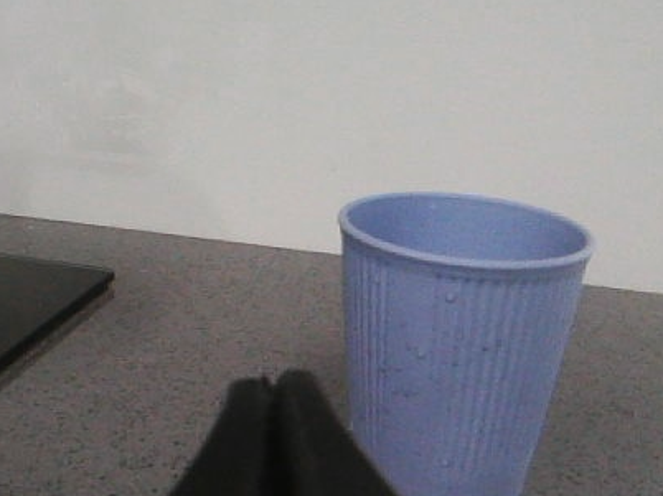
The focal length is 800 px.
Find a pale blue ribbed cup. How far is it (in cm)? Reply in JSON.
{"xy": [462, 282], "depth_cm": 23.3}
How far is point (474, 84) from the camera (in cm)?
52.3
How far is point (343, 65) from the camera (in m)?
0.538
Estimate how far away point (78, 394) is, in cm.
36.5
